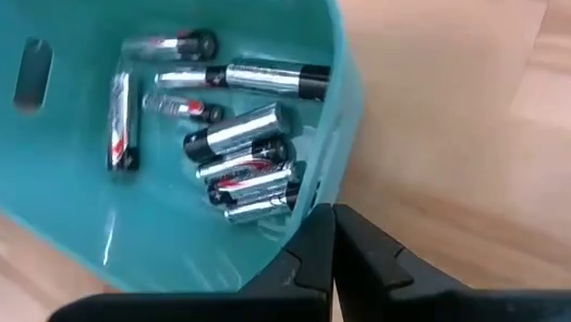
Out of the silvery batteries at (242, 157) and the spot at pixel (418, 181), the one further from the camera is the silvery batteries at (242, 157).
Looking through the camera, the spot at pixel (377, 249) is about 7cm away.
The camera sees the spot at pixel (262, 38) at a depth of 16cm.
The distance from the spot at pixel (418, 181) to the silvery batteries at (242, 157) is 8cm.
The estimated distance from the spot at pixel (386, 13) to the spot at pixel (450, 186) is 7cm.
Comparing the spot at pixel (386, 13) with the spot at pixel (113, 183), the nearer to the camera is the spot at pixel (386, 13).
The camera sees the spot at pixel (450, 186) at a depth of 13cm.
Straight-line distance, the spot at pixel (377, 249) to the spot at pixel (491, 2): 10cm.
